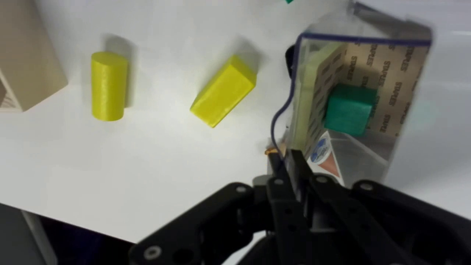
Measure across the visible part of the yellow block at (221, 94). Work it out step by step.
Actual size ≈ 6.5 cm
Opposite edges: (200, 118), (247, 66)
Size in pixels = √((247 − 200)² + (118 − 66)²) = 70 px
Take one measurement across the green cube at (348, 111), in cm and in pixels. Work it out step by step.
Actual size ≈ 3.8 cm
Opposite edges: (344, 132), (355, 86)
Size in pixels = √((355 − 344)² + (132 − 86)²) = 47 px
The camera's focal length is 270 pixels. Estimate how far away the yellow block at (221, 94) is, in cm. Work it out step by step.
Distance from the camera = focal length × actual size ÷ size in pixels = 270 × 6.5 ÷ 70 = 25.1 cm
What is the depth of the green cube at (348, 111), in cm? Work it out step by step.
Distance from the camera = focal length × actual size ÷ size in pixels = 270 × 3.8 ÷ 47 = 21.8 cm
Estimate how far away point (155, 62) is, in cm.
26.2
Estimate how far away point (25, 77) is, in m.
0.231
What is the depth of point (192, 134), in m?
0.305
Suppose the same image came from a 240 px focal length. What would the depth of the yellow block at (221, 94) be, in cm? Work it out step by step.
Distance from the camera = focal length × actual size ÷ size in pixels = 240 × 6.5 ÷ 70 = 22.3 cm
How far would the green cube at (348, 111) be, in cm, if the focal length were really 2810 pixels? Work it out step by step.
Distance from the camera = focal length × actual size ÷ size in pixels = 2810 × 3.8 ÷ 47 = 227.2 cm
